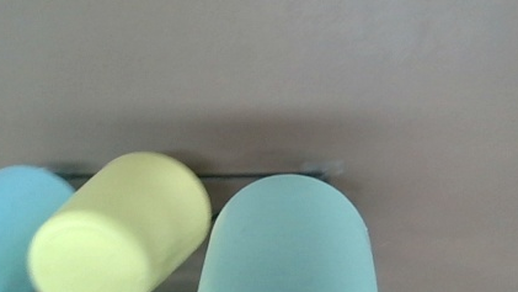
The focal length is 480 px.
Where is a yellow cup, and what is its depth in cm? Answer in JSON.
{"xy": [139, 217], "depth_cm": 23.5}
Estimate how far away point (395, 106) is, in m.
0.36
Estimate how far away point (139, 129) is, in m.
0.37
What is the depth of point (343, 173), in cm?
37.7
